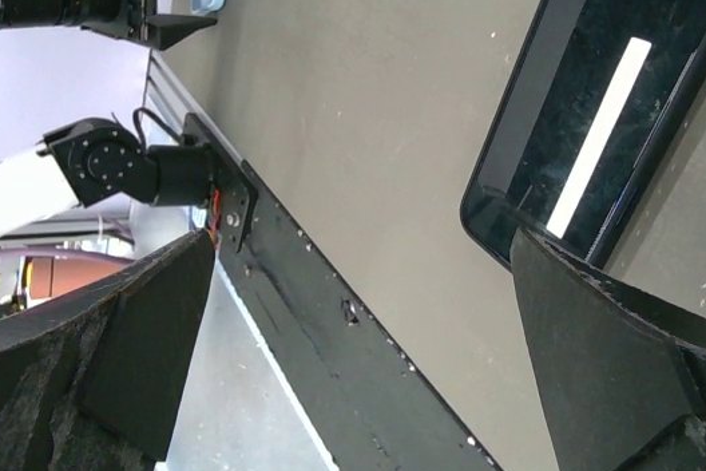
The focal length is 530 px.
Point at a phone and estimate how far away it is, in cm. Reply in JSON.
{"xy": [610, 101], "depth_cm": 20.4}
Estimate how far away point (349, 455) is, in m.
0.35
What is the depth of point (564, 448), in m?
0.11
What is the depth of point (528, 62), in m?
0.23
